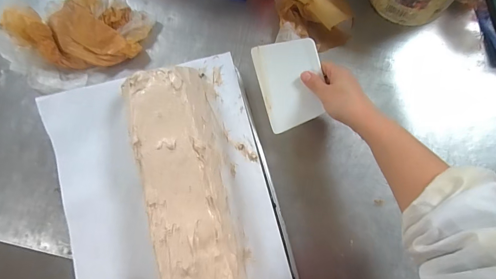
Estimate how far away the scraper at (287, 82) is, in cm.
44.9
